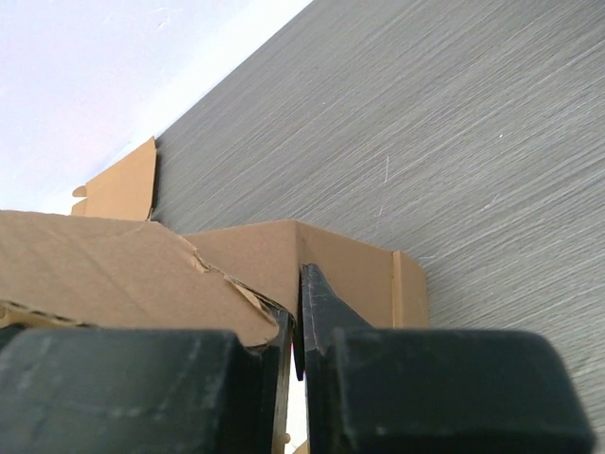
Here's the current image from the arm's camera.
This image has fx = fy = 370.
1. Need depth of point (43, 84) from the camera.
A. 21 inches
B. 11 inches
A.
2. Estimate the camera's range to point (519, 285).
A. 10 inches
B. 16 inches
A.
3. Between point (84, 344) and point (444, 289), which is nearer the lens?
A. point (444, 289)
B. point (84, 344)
B.
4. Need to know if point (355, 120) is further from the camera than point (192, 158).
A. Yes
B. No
B.
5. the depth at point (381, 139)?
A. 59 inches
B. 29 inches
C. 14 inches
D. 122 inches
C.
